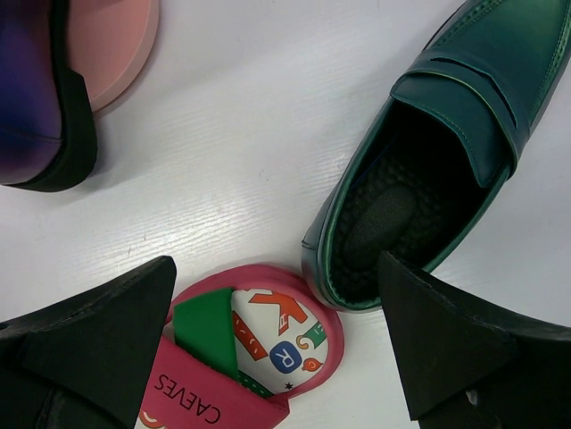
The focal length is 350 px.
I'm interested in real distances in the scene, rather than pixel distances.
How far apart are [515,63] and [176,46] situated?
25.3cm

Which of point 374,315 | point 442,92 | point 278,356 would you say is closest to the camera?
point 442,92

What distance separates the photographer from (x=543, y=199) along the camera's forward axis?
10.52 inches

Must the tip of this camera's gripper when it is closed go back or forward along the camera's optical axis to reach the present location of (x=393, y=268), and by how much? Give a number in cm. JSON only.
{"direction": "back", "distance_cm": 2.2}

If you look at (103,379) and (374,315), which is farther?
(374,315)

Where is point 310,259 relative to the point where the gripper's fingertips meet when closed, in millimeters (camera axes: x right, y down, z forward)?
(19, 5, 53)

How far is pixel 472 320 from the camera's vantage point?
77 mm

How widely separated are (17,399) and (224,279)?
8.02 inches

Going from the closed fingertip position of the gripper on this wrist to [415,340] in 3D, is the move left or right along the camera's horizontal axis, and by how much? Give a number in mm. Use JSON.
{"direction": "right", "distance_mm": 44}

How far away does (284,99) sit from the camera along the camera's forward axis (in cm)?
28.7

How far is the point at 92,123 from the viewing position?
0.27 meters

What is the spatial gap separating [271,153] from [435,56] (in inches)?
5.35

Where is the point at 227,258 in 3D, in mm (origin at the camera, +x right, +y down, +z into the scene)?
(-50, 34, 290)

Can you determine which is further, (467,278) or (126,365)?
(467,278)

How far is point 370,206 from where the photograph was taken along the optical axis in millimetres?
243

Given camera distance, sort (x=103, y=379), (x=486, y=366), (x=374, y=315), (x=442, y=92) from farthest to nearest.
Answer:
(x=374, y=315) > (x=442, y=92) > (x=103, y=379) > (x=486, y=366)

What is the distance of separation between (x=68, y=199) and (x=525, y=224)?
0.38 metres

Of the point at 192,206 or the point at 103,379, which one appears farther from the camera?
the point at 192,206

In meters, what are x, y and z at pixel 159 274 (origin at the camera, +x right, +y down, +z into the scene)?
(-0.048, 0.022, 0.132)

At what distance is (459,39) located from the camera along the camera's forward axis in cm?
21.9

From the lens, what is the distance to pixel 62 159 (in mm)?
244

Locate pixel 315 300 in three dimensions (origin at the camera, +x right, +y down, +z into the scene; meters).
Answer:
(0.020, 0.060, 0.252)

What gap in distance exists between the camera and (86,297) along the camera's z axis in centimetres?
9.7

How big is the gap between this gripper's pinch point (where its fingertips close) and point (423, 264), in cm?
9.3

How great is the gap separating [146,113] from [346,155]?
172mm

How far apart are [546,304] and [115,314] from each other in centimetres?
30.0

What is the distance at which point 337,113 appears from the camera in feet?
0.93
